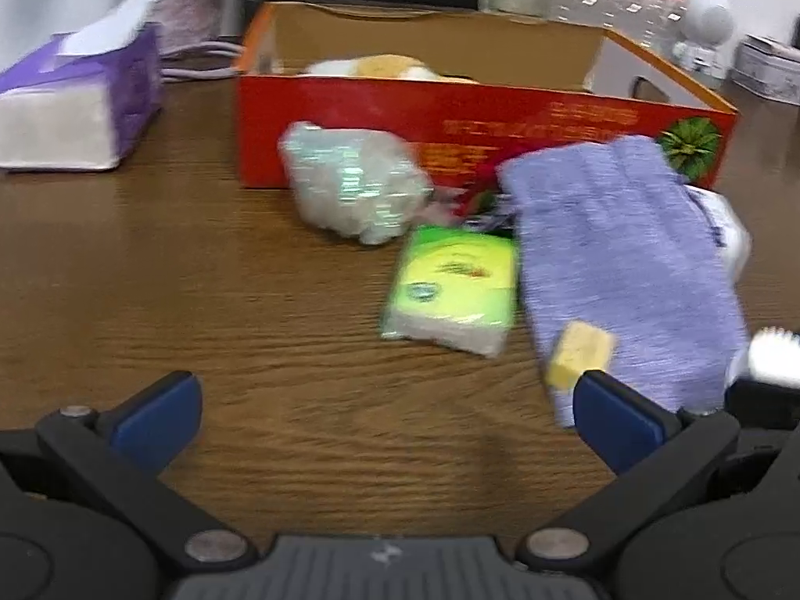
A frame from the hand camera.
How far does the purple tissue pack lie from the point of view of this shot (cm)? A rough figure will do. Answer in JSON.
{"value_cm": 32}
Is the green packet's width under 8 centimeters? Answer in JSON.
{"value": true}
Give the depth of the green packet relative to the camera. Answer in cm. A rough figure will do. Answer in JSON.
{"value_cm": 25}
